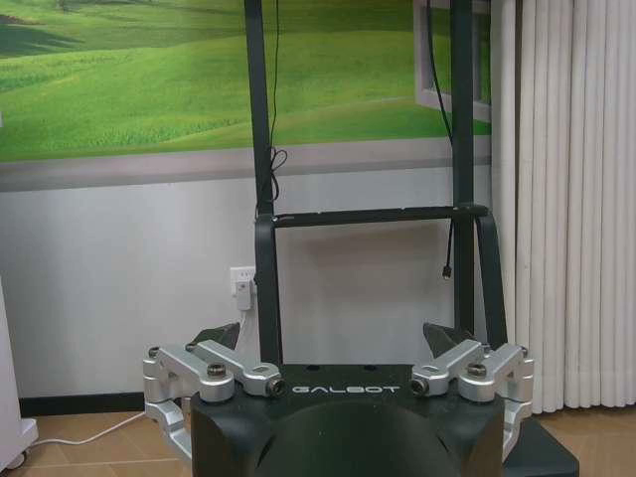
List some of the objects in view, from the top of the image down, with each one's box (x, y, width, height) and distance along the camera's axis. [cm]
green landscape mural: [0, 0, 450, 162]; 108.4 cm
black hanging cable: [254, 0, 34, 218]; 112.0 cm
white vertical blind: [502, 0, 134, 412]; 102.3 cm
black metal frame stand: [244, 0, 262, 363]; 86.8 cm
white wall socket: [230, 266, 25, 30]; 115.1 cm
white power plug: [235, 279, 18, 32]; 112.9 cm

